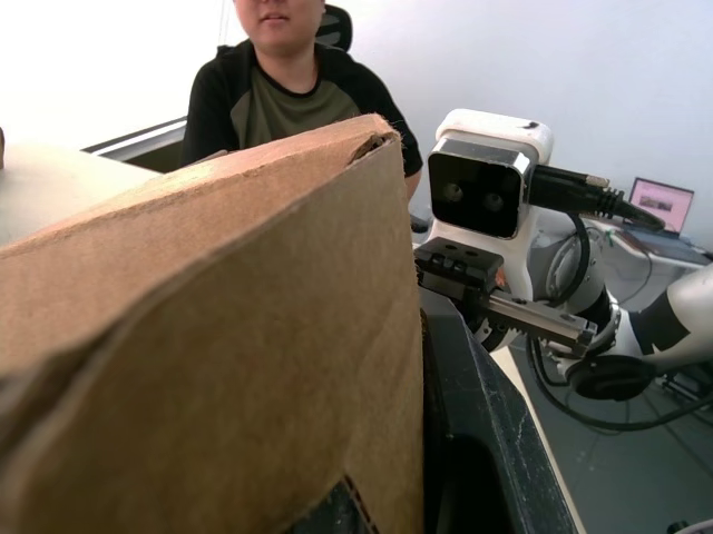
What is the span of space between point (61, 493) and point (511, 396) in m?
0.057

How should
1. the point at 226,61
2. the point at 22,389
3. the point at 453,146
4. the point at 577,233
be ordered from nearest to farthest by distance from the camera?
the point at 22,389 → the point at 453,146 → the point at 577,233 → the point at 226,61

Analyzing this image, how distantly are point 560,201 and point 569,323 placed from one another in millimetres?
48

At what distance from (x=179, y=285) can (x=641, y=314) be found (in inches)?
15.79

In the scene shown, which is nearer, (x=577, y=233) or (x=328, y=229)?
(x=328, y=229)

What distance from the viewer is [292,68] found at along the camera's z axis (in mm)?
911

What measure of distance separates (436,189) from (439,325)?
0.417 feet

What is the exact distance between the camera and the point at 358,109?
947mm

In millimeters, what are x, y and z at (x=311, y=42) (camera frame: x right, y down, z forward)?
(-95, -466, 905)

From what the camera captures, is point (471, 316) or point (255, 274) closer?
point (255, 274)

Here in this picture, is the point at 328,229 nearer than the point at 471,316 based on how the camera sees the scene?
Yes

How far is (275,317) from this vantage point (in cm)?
5.1

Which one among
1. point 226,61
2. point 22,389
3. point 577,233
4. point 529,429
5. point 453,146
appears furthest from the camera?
point 226,61

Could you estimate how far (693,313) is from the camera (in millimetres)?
321

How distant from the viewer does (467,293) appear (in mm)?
183

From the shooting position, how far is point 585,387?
37.7cm

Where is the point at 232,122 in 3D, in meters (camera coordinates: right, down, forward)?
(-0.263, -0.304, 0.922)

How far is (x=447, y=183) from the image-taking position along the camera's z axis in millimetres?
187

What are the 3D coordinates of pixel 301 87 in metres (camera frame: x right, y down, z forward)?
(-0.118, -0.380, 0.925)

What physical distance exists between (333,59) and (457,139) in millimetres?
856

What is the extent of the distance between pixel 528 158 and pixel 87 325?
15.7cm

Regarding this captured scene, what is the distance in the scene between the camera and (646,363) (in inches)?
13.66

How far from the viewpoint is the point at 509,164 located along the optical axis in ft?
0.541
